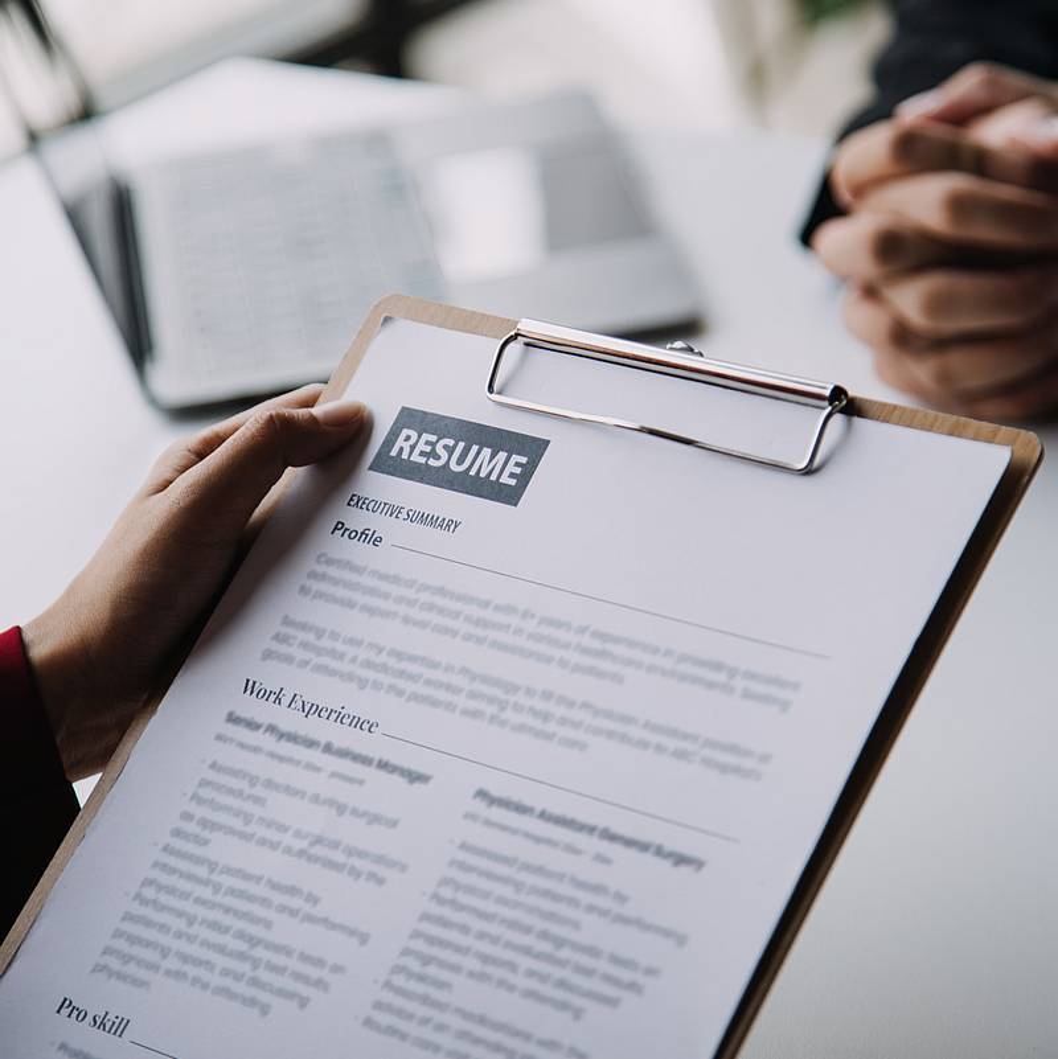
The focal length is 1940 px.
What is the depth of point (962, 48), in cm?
95.1
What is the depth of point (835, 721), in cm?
49.4
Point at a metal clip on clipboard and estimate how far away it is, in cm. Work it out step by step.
Location: (673, 368)
Edges: (496, 349), (832, 418)
Span in pixels = sqrt((832 - 496)^2 + (418 - 349)^2) = 343 px
Real span: about 9.6 cm
Depth = focal length * real span / span in pixels = 1940 * 9.6 / 343 = 54.3 cm
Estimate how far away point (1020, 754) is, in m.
0.663
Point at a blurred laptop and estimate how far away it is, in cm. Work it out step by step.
Location: (370, 237)
Edges: (101, 279), (646, 205)
Span in pixels = sqrt((646 - 101)^2 + (279 - 205)^2) = 550 px
Real span: about 24.2 cm
Depth = focal length * real span / span in pixels = 1940 * 24.2 / 550 = 85.4 cm
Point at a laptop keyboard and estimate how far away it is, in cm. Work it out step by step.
Location: (278, 251)
Edges: (146, 286), (423, 214)
Span in pixels = sqrt((423 - 146)^2 + (286 - 214)^2) = 286 px
Real span: about 12.6 cm
Depth = focal length * real span / span in pixels = 1940 * 12.6 / 286 = 85.5 cm
